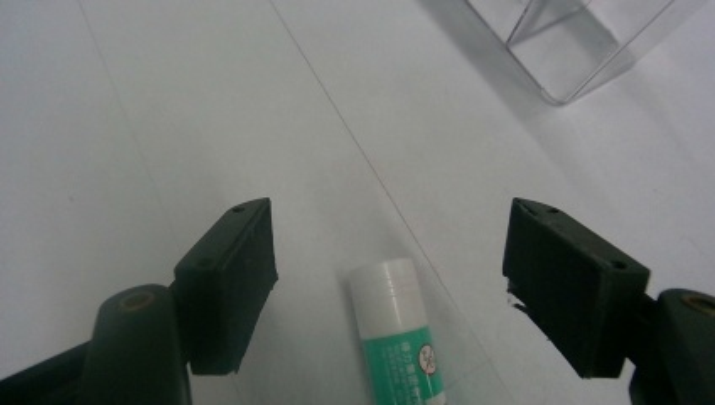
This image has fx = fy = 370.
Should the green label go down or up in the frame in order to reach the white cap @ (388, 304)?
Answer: Up.
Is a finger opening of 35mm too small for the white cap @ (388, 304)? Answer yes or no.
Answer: No.
